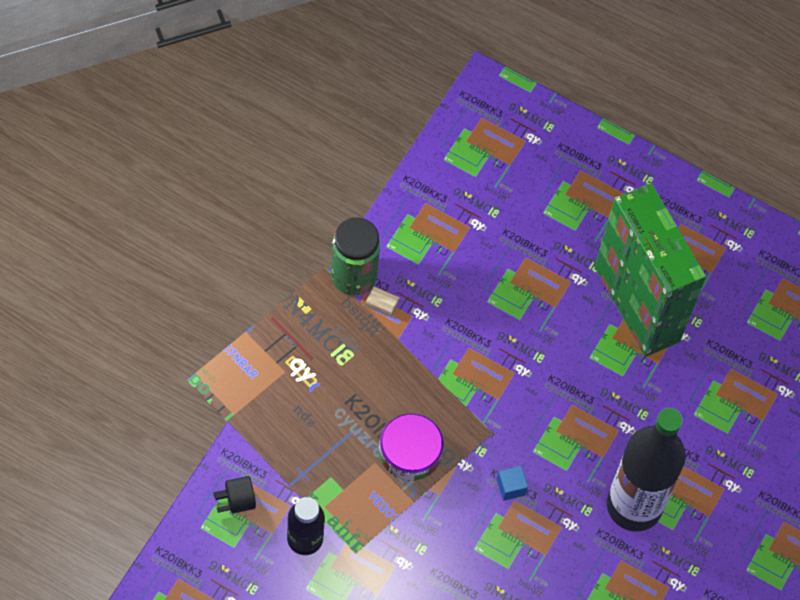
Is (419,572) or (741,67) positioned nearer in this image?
(419,572)

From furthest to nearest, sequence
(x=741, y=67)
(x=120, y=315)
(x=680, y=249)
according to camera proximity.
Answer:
(x=741, y=67) → (x=120, y=315) → (x=680, y=249)

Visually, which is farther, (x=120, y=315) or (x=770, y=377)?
(x=120, y=315)

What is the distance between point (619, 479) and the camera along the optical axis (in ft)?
10.201

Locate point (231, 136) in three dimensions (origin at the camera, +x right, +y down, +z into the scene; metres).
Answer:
(-0.290, -0.282, 4.183)

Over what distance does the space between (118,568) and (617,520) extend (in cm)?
98.8

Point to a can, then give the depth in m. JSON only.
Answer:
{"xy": [411, 446], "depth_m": 3.199}

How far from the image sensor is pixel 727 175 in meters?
4.203

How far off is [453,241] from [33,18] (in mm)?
817

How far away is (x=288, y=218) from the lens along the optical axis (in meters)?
4.122

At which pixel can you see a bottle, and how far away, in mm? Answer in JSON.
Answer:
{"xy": [305, 526], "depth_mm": 3084}

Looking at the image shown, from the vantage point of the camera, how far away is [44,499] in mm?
3887

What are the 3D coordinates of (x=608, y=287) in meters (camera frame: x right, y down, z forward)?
(0.287, -0.017, 3.341)

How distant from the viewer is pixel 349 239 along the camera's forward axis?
322.3 centimetres

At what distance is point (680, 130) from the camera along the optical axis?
4.235m

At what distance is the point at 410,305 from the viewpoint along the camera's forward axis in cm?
332.5

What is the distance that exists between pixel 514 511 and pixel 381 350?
0.288m

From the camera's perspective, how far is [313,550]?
124.23 inches

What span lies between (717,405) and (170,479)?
3.367 feet
